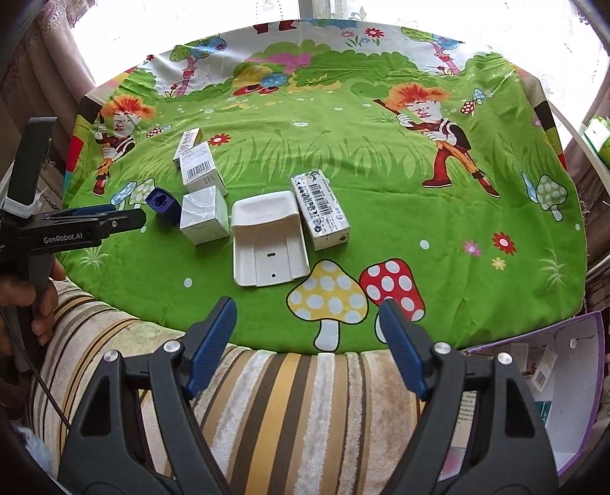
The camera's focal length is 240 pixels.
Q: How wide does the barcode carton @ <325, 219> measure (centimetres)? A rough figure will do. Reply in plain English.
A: Side to side, the width of the barcode carton @ <325, 219> is about 3cm.
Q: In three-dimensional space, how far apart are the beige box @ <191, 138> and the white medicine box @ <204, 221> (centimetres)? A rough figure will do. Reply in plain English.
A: The Euclidean distance from the beige box @ <191, 138> to the white medicine box @ <204, 221> measures 19cm.
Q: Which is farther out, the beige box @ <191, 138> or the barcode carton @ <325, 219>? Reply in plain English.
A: Seen from the camera, of the beige box @ <191, 138> and the barcode carton @ <325, 219> the further one is the beige box.
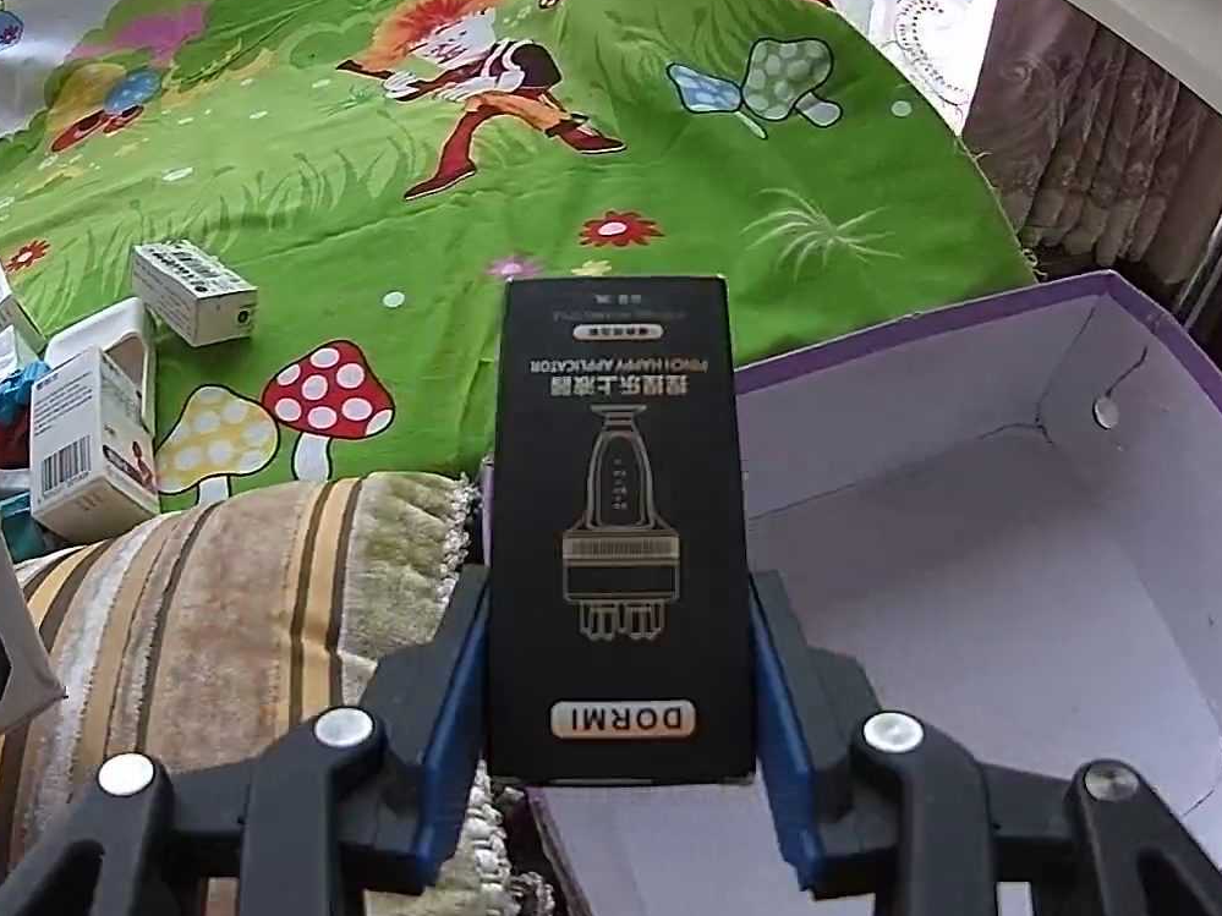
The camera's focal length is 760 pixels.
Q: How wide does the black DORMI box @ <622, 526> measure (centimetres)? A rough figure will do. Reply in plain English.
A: Side to side, the width of the black DORMI box @ <622, 526> is about 4cm.
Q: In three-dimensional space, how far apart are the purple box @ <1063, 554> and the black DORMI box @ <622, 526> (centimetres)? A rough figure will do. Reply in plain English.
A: The Euclidean distance from the purple box @ <1063, 554> to the black DORMI box @ <622, 526> measures 32cm.
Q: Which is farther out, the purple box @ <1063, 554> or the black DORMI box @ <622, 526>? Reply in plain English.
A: Seen from the camera, of the purple box @ <1063, 554> and the black DORMI box @ <622, 526> the further one is the purple box.
